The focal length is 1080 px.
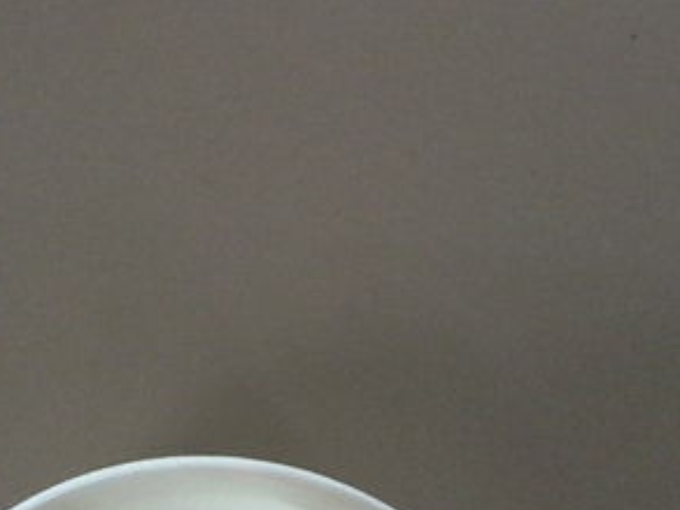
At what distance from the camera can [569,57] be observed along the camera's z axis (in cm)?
23.7

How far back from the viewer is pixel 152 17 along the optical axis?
23.1cm

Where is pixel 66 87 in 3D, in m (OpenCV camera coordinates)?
(-0.059, -0.036, 0.227)

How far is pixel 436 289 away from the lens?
228 mm

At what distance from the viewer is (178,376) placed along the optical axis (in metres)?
0.222

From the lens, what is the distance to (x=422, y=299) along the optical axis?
22.8cm

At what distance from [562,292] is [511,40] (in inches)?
2.16

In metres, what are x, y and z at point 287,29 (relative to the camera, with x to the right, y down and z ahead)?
(-0.011, -0.049, 0.233)

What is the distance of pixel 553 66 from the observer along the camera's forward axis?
0.236 metres

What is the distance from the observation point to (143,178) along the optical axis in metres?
0.226

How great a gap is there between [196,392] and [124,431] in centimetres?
1.7

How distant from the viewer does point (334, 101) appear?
0.232 metres

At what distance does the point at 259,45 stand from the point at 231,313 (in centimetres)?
5.8

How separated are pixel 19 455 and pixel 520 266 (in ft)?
0.362

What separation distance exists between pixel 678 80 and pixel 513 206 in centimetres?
4.5

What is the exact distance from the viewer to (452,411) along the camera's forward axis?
0.226 metres

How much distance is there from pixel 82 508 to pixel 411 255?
0.086m

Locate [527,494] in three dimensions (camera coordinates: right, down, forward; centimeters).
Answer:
(3.7, 4.8, 22.5)
